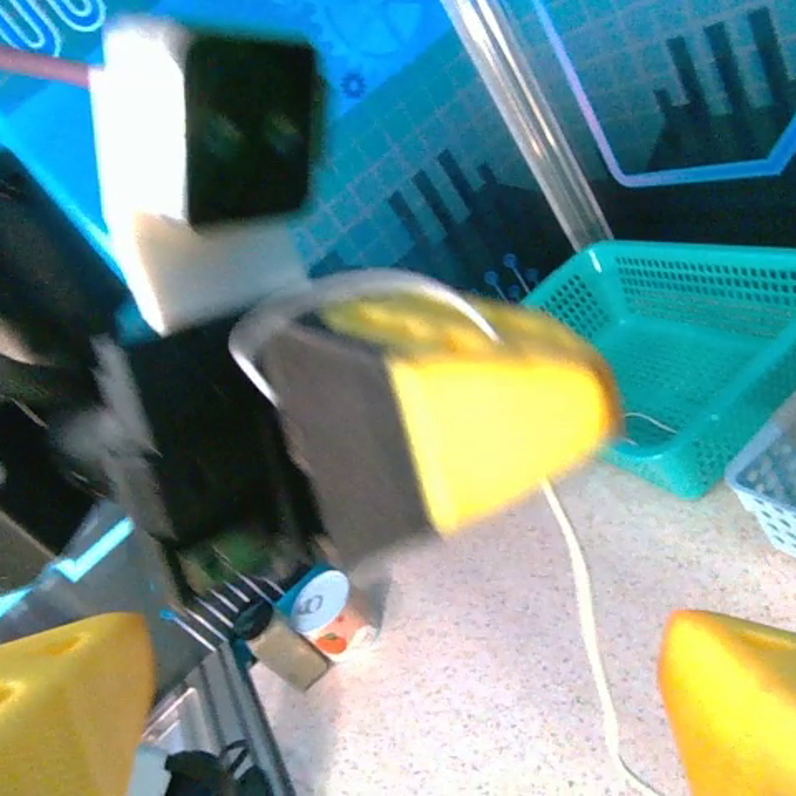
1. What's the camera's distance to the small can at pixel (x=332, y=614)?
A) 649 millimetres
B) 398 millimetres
A
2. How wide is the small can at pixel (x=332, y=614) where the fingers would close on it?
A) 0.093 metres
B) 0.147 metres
A
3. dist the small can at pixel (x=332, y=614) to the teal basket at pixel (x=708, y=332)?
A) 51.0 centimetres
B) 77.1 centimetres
A
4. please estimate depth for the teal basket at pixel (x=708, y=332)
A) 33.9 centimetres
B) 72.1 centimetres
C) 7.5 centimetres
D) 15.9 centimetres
B
